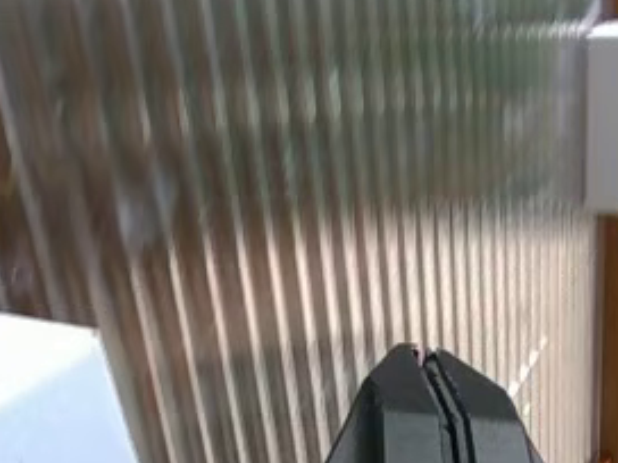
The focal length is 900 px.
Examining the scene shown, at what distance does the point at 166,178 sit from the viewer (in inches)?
5.49

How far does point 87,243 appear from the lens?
127 mm

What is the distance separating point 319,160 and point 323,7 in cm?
2.7

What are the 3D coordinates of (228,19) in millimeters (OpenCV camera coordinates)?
(-13, -33, 147)

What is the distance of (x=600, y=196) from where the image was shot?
29.1cm

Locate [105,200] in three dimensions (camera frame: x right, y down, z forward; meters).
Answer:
(-0.028, -0.004, 0.129)

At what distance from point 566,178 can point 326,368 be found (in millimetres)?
132

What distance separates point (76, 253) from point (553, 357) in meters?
0.20

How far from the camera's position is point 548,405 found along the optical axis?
0.29m

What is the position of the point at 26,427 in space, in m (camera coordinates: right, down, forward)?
(-0.030, 0.021, 0.096)

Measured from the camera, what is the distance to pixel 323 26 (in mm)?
167

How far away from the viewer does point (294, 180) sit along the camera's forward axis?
166mm

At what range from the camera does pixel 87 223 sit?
12.7 cm

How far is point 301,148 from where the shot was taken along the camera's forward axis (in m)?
0.17

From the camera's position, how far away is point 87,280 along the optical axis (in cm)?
12.7

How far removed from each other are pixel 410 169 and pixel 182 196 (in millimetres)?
70
